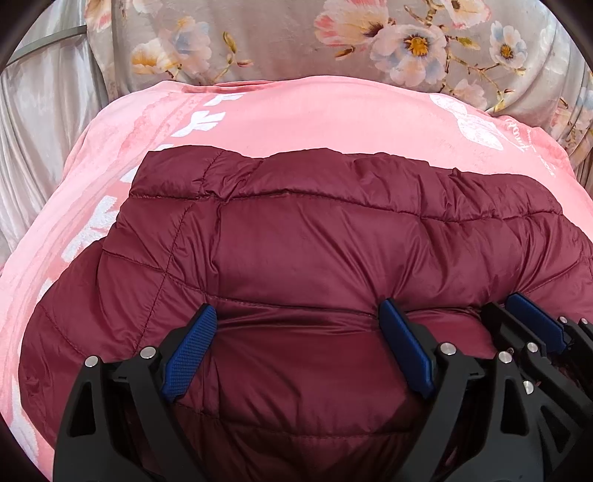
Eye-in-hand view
Operator: Which one is farther, camera-wise: the spot at pixel (215,239) or the spot at pixel (247,49)?
A. the spot at pixel (247,49)
B. the spot at pixel (215,239)
Robot: A.
Operator: How much distance separates the camera from the spot at pixel (132,354)?
A. 17.3 centimetres
B. 8.4 centimetres
C. 4.1 centimetres
Robot: B.
Operator: Find the distance between the spot at pixel (247,49) and the spot at pixel (254,246).
A. 119.0 centimetres
B. 58.1 centimetres
C. 170.3 centimetres
D. 83.2 centimetres
Robot: B.
Operator: How far back from the lens is the spot at pixel (254,246)?
A. 26.4 centimetres
B. 57.9 centimetres
C. 12.0 centimetres
Robot: C.
Operator: What's the range from the camera to the spot at pixel (270,163)?
A. 31.4 centimetres
B. 15.8 centimetres
C. 8.0 centimetres
Robot: B.
